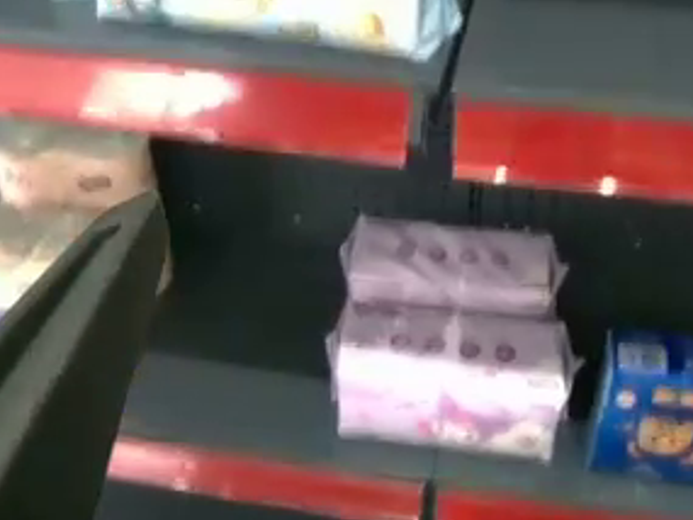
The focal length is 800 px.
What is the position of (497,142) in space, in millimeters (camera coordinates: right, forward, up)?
(80, 420, 63)

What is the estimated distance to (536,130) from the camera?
413 mm

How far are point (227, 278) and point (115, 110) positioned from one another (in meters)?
0.448

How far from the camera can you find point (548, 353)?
67.1 cm

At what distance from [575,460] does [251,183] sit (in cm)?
45.0

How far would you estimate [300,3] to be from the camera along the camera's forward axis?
43.2 cm

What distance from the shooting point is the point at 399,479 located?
691mm

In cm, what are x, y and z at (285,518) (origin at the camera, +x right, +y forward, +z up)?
(-7.9, 105.7, -34.2)

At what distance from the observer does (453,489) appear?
68.4cm

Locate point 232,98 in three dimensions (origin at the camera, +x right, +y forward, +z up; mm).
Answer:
(-62, 438, 88)

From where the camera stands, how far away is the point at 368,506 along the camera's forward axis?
705 mm

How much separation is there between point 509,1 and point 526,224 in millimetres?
378

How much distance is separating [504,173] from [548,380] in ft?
0.929

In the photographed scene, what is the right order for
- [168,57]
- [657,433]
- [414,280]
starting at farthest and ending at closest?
[414,280]
[657,433]
[168,57]

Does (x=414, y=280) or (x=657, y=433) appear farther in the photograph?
(x=414, y=280)

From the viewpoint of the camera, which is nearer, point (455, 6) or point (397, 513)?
point (455, 6)

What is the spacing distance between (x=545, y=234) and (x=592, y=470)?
8.95 inches

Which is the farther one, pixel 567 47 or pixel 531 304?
pixel 531 304

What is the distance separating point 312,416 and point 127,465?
6.59 inches

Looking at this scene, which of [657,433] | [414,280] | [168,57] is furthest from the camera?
[414,280]

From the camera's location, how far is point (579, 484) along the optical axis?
0.682 metres

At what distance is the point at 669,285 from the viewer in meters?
0.855

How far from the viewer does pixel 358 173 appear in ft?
2.781
